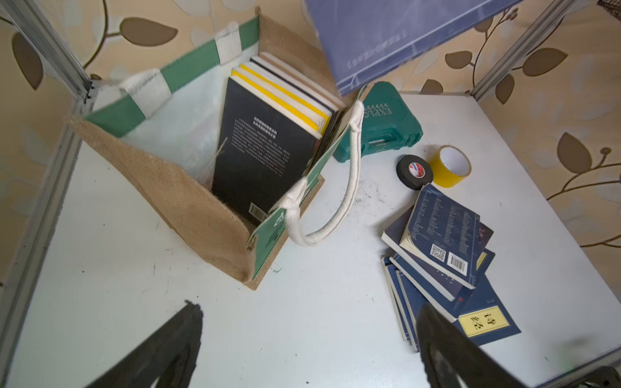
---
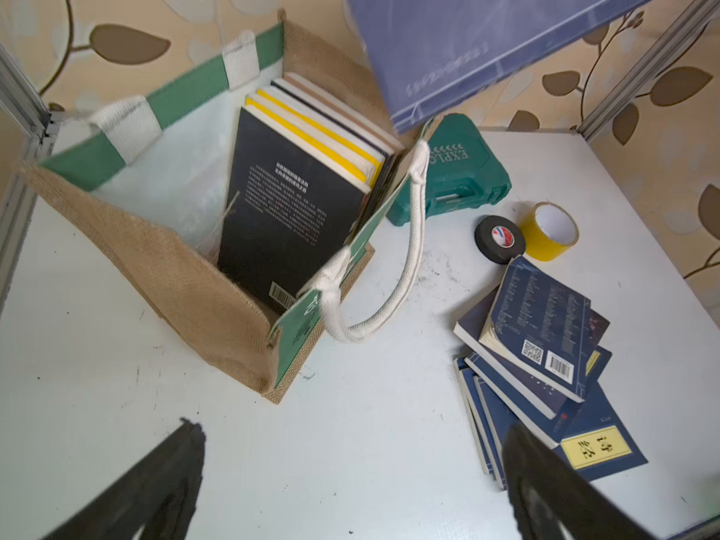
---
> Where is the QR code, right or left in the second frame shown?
right
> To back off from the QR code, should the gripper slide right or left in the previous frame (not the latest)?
left
